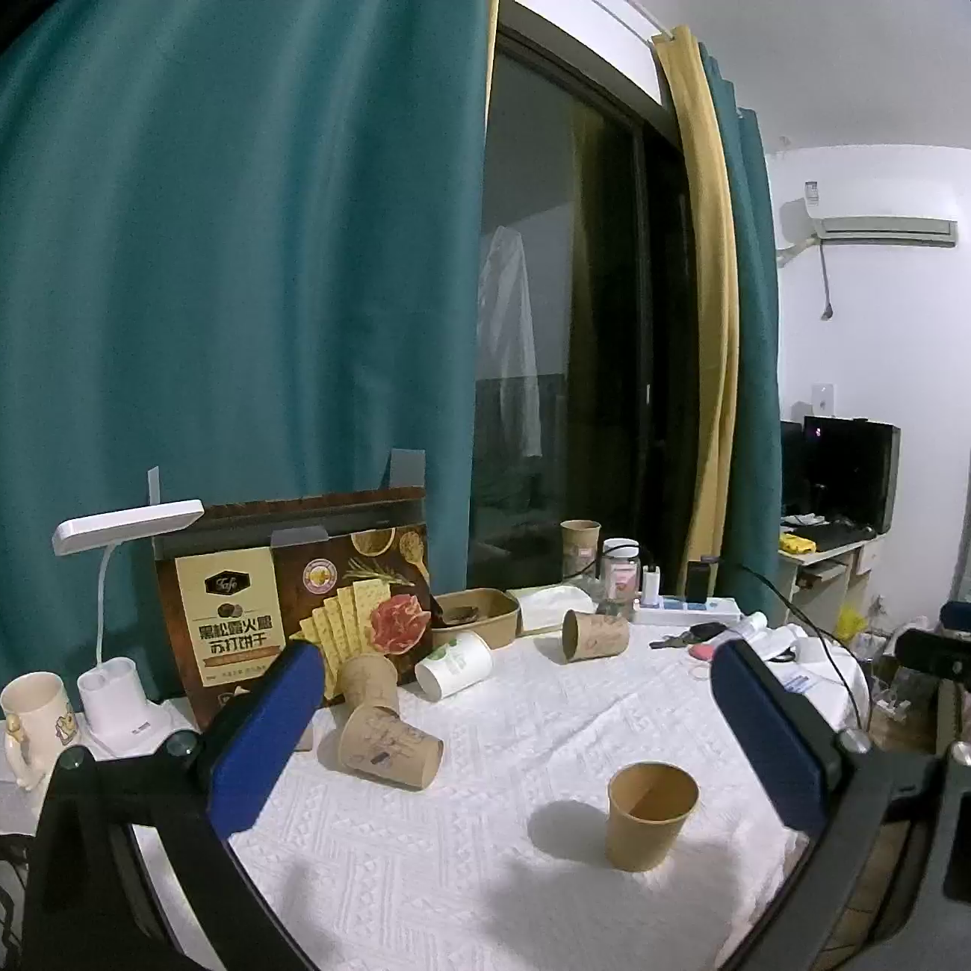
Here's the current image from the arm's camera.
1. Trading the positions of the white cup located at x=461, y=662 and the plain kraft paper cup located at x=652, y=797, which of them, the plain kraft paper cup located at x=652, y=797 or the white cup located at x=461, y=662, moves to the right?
the white cup
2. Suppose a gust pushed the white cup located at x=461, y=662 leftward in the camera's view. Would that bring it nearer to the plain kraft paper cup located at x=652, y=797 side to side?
no
